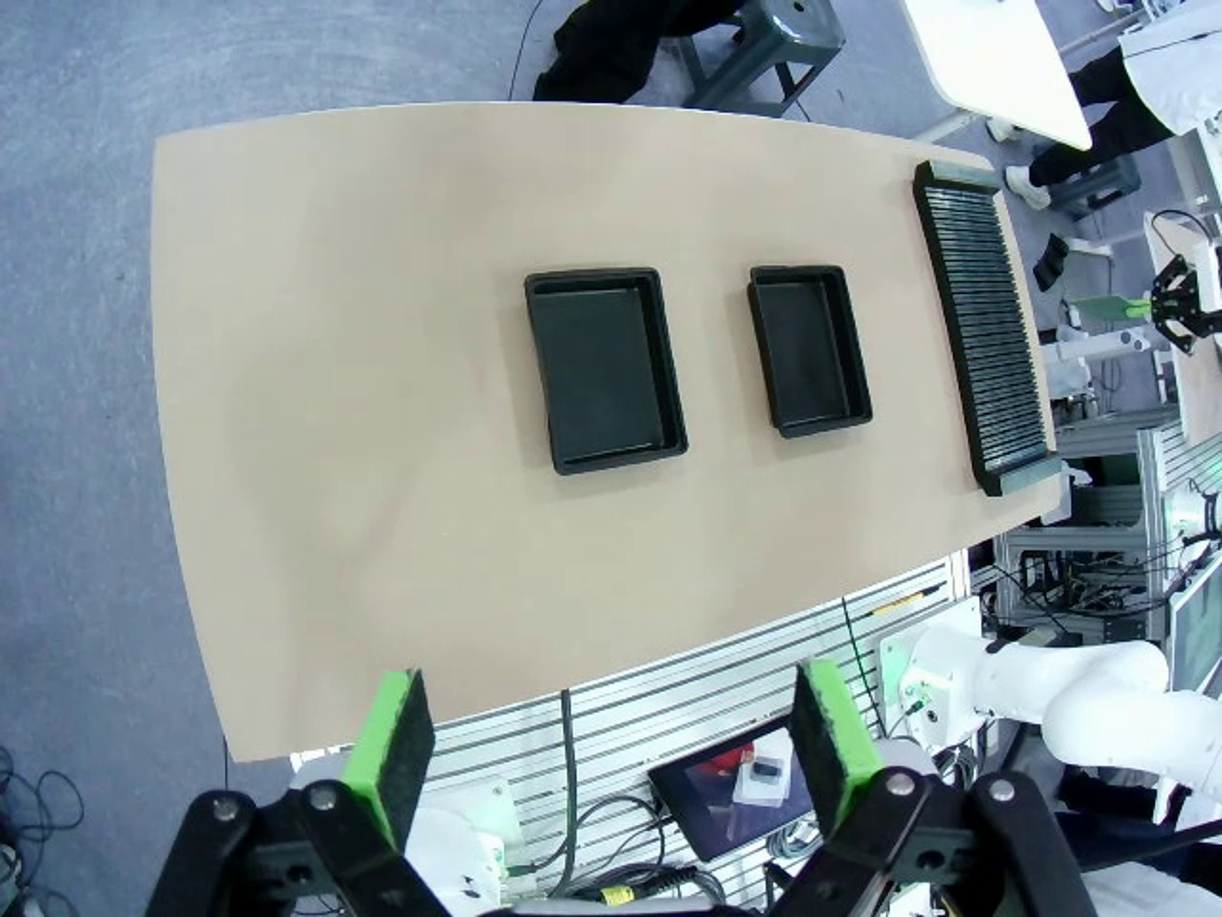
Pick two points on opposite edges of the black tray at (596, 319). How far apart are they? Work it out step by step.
Physical size ≈ 19.0 cm
Edge pixels: (590, 271), (622, 465)
Size in pixels = sqrt((622 - 590)^2 + (465 - 271)^2) = 197 px
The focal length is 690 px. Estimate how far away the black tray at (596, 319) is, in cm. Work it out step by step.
Distance from the camera = focal length * physical size / size in pixels = 690 * 19.0 / 197 = 66.5 cm
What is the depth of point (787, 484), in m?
0.752
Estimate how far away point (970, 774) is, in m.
1.049
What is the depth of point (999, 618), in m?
2.033
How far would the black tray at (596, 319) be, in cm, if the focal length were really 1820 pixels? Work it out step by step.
Distance from the camera = focal length * physical size / size in pixels = 1820 * 19.0 / 197 = 175.5 cm
